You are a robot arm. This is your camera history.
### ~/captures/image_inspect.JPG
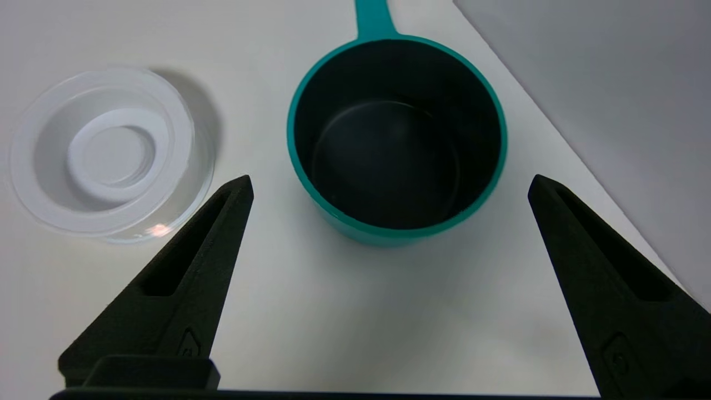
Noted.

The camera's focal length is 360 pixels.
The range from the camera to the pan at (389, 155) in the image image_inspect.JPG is 25.3 cm.
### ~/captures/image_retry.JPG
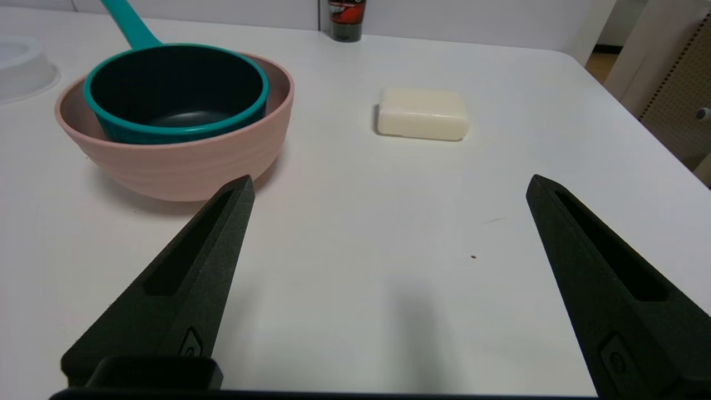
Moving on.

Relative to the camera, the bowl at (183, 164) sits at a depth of 20.9 cm.
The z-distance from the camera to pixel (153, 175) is 21.2 cm.
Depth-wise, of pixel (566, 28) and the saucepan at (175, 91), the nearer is the saucepan at (175, 91).
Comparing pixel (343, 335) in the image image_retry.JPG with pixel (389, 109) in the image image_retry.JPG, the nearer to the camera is pixel (343, 335) in the image image_retry.JPG.
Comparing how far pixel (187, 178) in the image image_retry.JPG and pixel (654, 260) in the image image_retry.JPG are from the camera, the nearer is pixel (187, 178) in the image image_retry.JPG.
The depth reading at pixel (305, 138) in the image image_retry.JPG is 34.5 cm.
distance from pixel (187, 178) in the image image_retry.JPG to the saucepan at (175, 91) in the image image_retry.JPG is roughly 11.7 cm
